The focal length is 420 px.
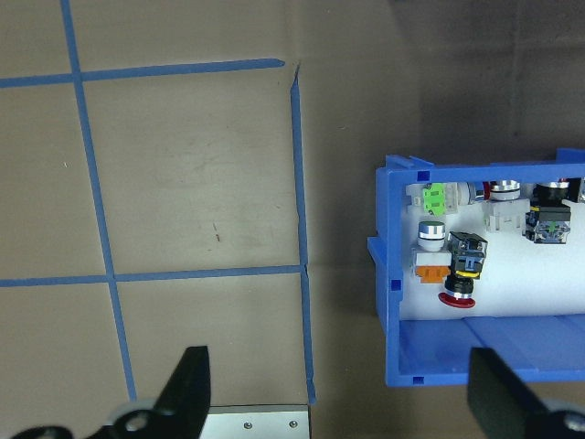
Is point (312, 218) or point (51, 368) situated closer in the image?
point (312, 218)

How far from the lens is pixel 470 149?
18.70 inches

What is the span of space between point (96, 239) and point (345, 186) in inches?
12.14

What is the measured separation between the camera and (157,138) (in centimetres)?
48.4

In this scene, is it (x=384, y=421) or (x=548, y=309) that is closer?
(x=548, y=309)

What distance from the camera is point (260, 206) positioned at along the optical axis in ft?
1.639

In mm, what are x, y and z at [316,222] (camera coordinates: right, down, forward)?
(24, 3, 502)

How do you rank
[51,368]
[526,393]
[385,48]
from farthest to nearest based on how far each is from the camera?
[51,368] > [385,48] > [526,393]

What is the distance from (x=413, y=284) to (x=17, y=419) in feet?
1.870

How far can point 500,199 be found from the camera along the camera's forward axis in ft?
1.422

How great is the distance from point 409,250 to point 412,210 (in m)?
0.045

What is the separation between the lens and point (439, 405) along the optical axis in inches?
21.91

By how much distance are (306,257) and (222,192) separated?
12.7cm

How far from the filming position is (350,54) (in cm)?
45.5

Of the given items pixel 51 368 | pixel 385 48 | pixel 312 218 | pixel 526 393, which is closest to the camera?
pixel 526 393

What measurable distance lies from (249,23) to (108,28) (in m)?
0.153

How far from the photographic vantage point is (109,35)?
0.459 m

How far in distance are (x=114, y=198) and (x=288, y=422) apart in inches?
14.34

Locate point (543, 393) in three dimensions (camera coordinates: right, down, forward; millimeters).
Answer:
(320, 225, 545)

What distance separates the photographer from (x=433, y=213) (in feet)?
1.426

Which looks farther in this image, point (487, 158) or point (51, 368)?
point (51, 368)

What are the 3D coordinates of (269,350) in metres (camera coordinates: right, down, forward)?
(-0.035, 0.169, 0.546)

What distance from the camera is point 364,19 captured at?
1.464 feet
